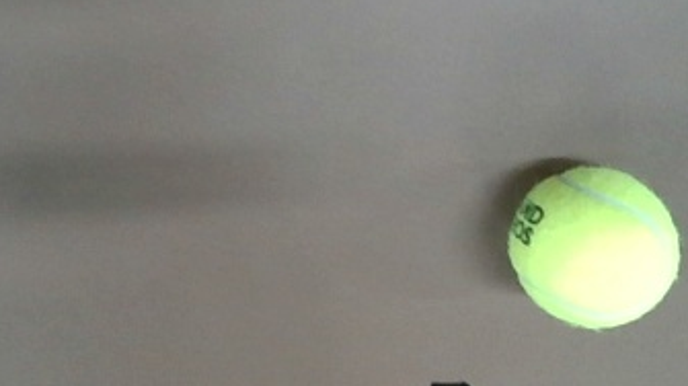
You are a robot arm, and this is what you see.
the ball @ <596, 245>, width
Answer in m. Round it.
0.07 m
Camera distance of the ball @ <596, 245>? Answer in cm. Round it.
32 cm
